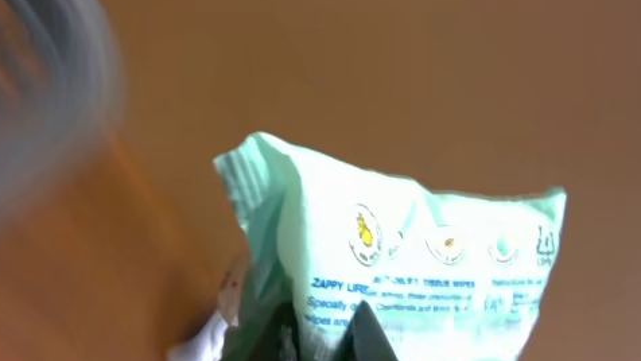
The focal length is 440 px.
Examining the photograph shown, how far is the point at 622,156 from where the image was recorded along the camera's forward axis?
1.674 ft

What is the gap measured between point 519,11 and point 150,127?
1.596ft

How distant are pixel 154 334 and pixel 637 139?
656 millimetres

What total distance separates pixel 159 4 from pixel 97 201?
261 millimetres

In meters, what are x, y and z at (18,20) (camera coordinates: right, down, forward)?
(-0.367, -0.194, 0.525)

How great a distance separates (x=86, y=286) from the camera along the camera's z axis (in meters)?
0.525

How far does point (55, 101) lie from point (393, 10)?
0.430m

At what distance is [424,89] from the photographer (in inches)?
20.14

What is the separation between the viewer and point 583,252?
1.931ft

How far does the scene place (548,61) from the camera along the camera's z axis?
18.52 inches

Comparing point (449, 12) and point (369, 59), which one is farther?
point (369, 59)

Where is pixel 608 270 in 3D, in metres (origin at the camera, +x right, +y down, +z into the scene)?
(0.397, 0.124, 0.596)

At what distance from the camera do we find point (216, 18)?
513 mm

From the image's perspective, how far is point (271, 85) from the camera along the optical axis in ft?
1.791

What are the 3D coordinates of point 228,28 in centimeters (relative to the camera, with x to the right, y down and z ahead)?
(-11.0, -18.1, 51.7)

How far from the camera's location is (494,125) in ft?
1.705

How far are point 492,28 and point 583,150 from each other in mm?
189

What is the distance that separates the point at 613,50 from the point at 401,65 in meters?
0.223

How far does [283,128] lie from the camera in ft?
1.886

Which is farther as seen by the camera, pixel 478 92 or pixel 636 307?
pixel 636 307

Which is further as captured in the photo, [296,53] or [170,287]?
[170,287]

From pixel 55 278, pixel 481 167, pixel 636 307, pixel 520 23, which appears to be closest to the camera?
pixel 520 23

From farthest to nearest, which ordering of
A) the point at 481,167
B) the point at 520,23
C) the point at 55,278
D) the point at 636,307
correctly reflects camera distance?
the point at 636,307
the point at 481,167
the point at 55,278
the point at 520,23
